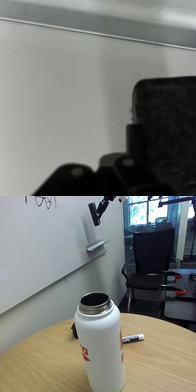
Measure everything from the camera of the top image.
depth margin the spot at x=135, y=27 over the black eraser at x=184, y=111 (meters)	0.168
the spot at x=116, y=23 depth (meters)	0.336
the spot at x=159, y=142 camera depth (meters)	0.160
